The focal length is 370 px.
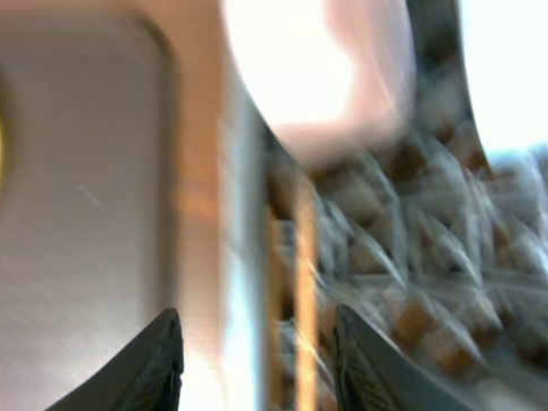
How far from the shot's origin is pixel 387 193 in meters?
0.252

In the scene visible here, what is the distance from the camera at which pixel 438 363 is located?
25.2 cm

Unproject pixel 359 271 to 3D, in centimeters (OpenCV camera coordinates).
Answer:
(5.5, 4.3, 24.7)

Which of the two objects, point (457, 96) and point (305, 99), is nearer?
point (305, 99)

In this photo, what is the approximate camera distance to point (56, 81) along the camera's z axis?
249 millimetres

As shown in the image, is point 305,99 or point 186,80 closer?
point 305,99

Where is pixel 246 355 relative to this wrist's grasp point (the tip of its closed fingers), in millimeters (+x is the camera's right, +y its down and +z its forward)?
(-12, 66, 152)

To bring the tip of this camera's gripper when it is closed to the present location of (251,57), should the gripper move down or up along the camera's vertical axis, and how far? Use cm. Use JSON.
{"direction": "up", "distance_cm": 9.4}

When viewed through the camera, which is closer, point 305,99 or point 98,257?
point 305,99

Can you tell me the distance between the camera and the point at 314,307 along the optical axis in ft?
0.794

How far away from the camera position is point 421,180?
0.256m

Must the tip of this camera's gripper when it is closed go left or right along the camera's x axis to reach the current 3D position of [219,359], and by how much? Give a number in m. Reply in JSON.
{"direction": "left", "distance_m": 0.030}

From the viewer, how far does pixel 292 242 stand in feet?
0.815

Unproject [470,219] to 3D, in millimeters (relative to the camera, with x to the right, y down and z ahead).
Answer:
(131, 10, 255)

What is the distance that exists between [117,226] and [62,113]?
0.088 m

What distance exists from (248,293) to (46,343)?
0.137 m

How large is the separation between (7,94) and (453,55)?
0.313 metres

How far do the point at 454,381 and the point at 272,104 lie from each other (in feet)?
0.726

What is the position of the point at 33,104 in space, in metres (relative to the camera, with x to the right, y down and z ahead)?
(-0.167, -0.070, 0.246)

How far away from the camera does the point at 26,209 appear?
24.0 cm

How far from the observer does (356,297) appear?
9.68 inches

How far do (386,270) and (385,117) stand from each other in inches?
4.54

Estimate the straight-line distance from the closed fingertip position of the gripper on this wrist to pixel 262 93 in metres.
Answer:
0.100

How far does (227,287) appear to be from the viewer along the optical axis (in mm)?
250

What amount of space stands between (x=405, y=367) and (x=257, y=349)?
196 mm
